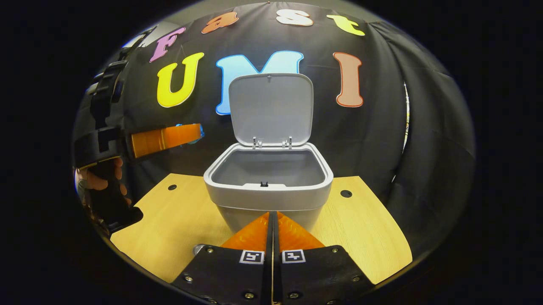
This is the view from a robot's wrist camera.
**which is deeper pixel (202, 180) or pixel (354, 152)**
Pixel (202, 180)

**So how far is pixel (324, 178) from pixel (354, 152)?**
Approximately 519 mm

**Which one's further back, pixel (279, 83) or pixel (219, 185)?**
Pixel (279, 83)

